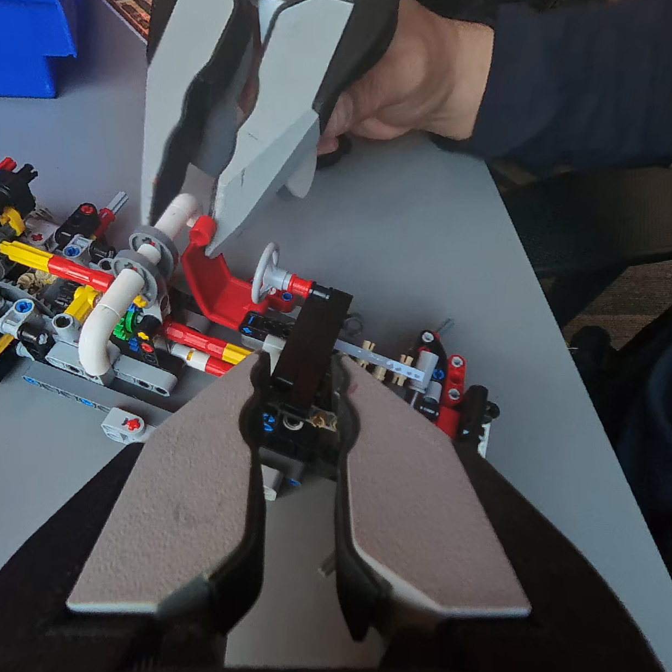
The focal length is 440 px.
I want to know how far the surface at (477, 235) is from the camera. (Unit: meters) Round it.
0.29 meters

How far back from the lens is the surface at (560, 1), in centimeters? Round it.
83 centimeters

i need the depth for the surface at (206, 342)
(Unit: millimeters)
168 millimeters

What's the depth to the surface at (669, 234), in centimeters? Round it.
38 centimeters

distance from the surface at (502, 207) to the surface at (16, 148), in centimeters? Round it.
29 centimeters

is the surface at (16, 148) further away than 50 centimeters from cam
no

